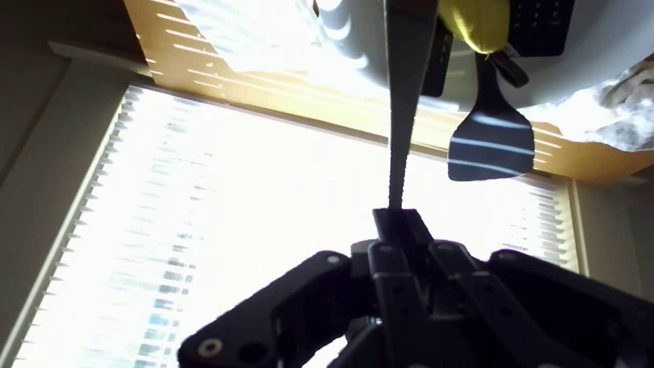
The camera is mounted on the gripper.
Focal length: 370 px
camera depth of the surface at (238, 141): 70 centimetres.
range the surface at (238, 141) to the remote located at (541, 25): 52 centimetres.
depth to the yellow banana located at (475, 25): 31 centimetres.
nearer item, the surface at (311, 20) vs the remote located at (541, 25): The remote located at (541, 25).
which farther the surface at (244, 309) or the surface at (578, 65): The surface at (578, 65).
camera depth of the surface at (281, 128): 72 centimetres.
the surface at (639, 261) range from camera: 77 centimetres.
